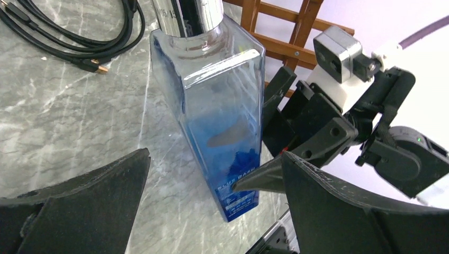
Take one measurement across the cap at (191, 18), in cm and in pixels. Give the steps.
Real size ~ 3.2 cm
Opposite edges: (158, 18), (222, 18)
Apparent size = 222 - 158 = 64 px
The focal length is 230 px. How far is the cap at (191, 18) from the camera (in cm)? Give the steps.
Distance = focal length * real size / apparent size = 230 * 3.2 / 64 = 11.5 cm
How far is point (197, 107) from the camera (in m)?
0.13
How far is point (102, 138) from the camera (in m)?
0.28
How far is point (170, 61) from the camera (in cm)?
12.3
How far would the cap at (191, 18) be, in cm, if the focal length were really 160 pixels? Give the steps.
Distance = focal length * real size / apparent size = 160 * 3.2 / 64 = 8.0 cm
